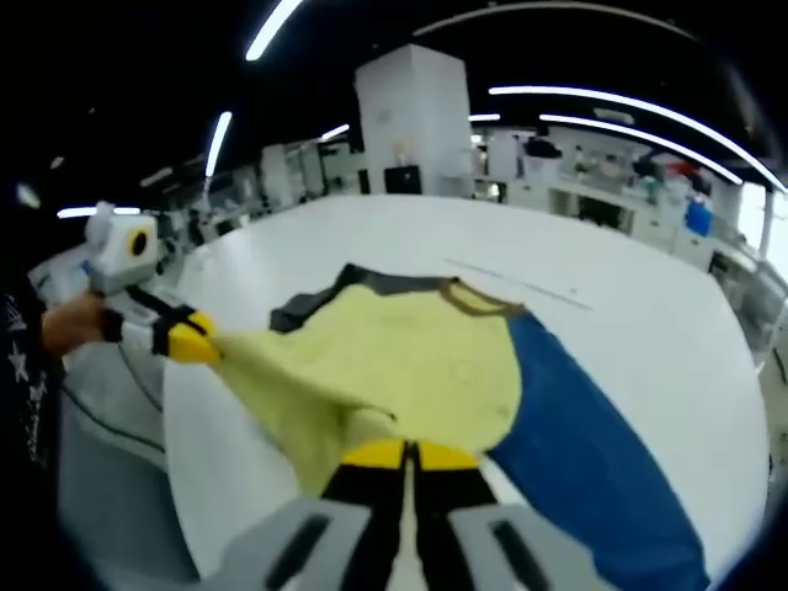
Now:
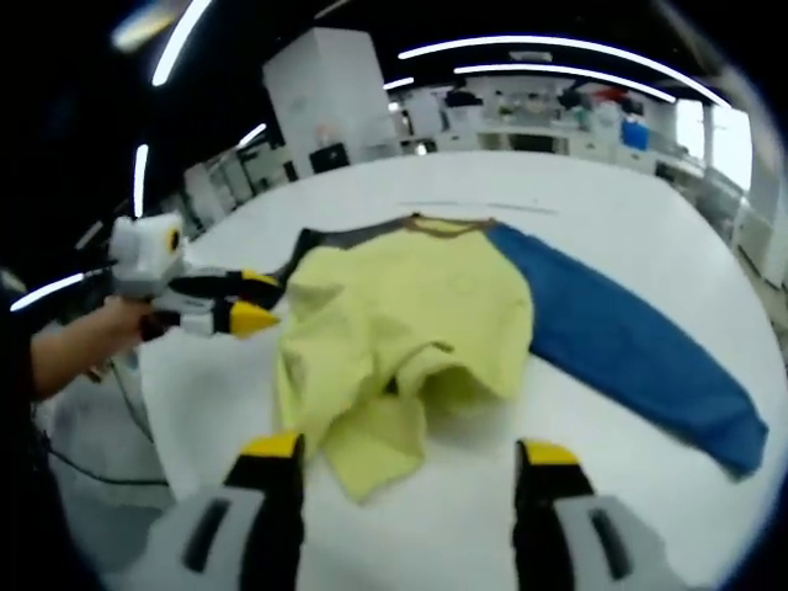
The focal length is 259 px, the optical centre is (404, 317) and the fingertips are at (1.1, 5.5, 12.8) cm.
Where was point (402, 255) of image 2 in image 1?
[422, 321]
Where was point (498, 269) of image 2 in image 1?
[502, 365]
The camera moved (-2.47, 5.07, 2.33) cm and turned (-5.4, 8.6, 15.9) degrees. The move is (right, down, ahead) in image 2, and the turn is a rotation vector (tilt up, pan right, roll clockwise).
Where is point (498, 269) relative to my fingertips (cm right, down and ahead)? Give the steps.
Same point in image 1: (502, 365)
Lens distortion: too large to triangulate
Depth by eye ≈ 25.1 cm
Right of the camera ≈ 9.7 cm
Down from the camera ≈ -5.0 cm
Offset = (right, down, depth) - fingertips = (9.7, -5.0, 25.1) - (1.1, 5.5, 12.8) = (8.6, -10.5, 12.3) cm
Between the fingers? no
